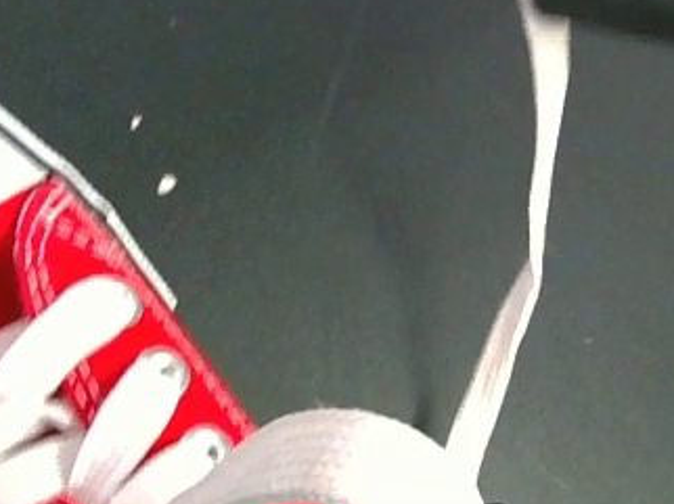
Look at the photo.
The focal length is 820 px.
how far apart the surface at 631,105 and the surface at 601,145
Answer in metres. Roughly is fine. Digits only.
0.03
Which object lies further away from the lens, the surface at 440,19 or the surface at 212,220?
surface at 440,19
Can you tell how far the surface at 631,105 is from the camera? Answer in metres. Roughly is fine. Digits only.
0.30
